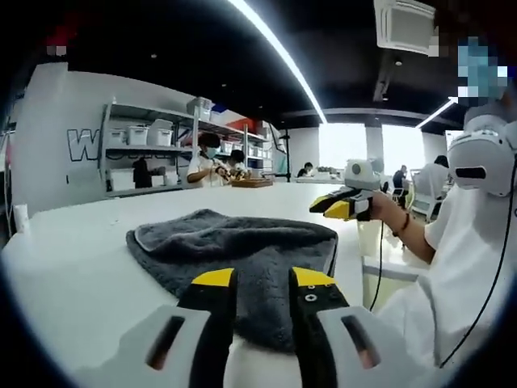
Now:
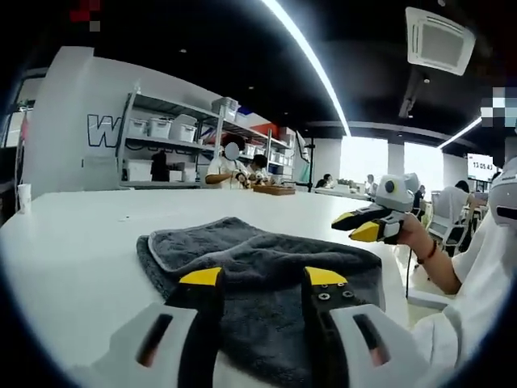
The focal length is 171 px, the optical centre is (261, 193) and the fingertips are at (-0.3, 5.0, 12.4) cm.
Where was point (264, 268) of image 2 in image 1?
[223, 242]
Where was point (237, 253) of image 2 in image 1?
[203, 233]
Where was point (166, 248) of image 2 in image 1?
[149, 237]
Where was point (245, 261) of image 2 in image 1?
[210, 238]
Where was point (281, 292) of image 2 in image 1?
[236, 260]
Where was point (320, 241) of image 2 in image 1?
[277, 219]
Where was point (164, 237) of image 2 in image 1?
[148, 230]
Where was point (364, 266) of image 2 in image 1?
[317, 238]
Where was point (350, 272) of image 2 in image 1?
[303, 244]
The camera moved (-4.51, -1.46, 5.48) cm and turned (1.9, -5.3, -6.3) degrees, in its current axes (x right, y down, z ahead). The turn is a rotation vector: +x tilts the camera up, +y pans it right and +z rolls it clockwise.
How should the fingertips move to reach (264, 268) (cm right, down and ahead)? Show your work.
In image 1: (223, 242)
Lens distortion: too large to triangulate
Depth by eye ~ 18.7 cm
Right of the camera ~ 0.4 cm
Down from the camera ~ 8.8 cm
Offset = (right, down, depth) - fingertips = (0.4, 8.8, 18.7) - (-0.3, 5.0, 12.4) = (0.7, 3.8, 6.3) cm
Is that point where the fingertips would close? no
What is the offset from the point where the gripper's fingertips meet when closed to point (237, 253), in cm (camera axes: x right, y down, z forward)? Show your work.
In image 1: (203, 233)
Lens distortion: too large to triangulate
Depth by eye ~ 21.3 cm
Right of the camera ~ -3.1 cm
Down from the camera ~ 7.8 cm
Offset = (right, down, depth) - fingertips = (-3.1, 7.8, 21.3) - (-0.3, 5.0, 12.4) = (-2.8, 2.8, 8.9) cm
Is that point where the fingertips would close? no
